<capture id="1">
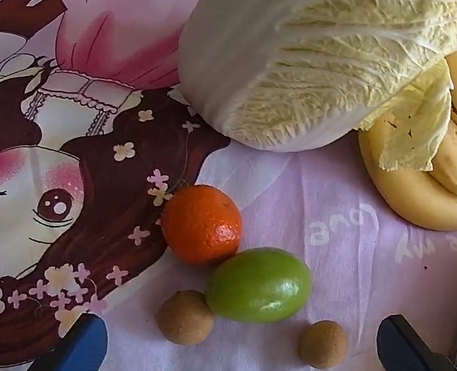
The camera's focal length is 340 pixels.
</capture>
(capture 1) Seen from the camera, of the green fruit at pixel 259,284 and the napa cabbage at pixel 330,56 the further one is the green fruit.
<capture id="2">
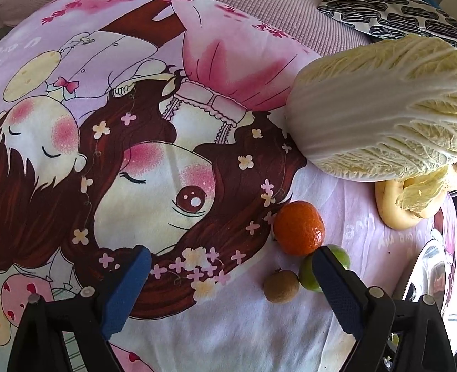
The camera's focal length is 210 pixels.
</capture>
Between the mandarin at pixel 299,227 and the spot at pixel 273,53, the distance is 207 mm.
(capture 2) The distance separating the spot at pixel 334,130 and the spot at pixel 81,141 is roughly 177 mm.
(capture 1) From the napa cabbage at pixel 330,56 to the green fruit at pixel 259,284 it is 99 mm.
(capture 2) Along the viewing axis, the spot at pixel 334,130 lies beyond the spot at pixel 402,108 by 43 mm.
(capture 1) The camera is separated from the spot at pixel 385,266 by 193 mm.
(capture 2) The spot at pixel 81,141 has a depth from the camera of 124 mm.
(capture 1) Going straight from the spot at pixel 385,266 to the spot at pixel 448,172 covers 75 mm.
